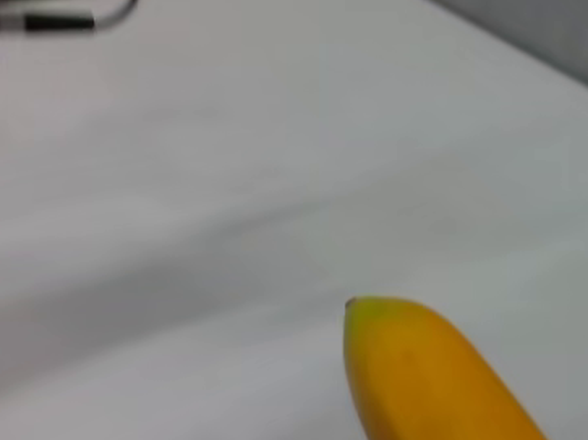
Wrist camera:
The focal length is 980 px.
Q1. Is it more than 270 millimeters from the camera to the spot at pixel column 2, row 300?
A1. yes

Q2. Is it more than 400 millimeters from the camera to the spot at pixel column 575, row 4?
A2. yes

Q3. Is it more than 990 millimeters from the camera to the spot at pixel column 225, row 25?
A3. no

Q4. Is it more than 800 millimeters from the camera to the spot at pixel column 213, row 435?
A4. no

